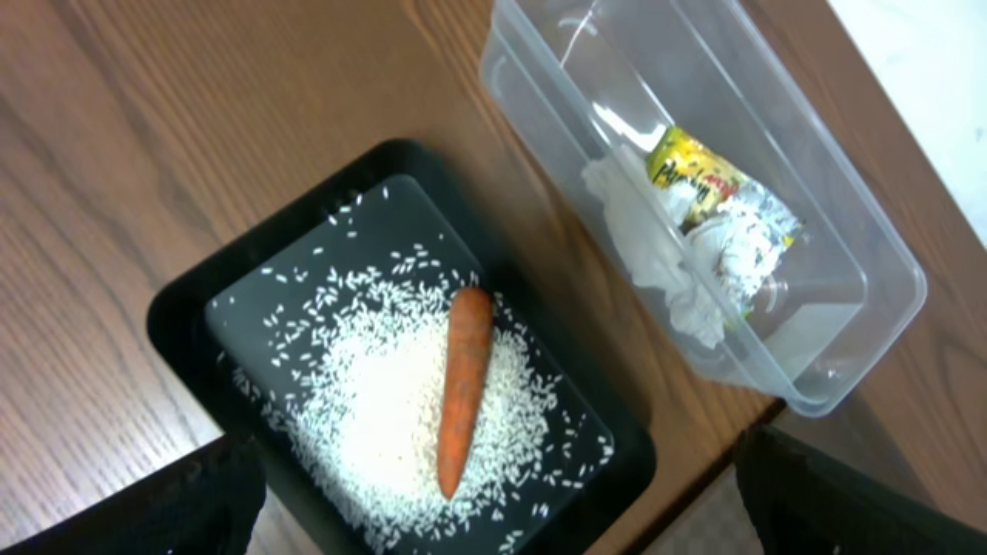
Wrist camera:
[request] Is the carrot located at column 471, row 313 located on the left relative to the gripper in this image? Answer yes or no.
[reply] Yes.
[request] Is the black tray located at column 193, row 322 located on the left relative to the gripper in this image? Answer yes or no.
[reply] Yes.
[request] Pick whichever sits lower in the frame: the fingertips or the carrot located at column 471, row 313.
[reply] The fingertips.
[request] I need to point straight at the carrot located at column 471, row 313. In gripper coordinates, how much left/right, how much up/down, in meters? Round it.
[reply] 0.02 meters left, then 0.08 meters down.
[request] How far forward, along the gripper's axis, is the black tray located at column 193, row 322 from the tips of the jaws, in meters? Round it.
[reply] 0.18 meters.
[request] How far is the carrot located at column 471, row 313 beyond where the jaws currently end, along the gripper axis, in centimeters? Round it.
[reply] 20 centimeters.
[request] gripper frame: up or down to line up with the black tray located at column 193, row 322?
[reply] Down.
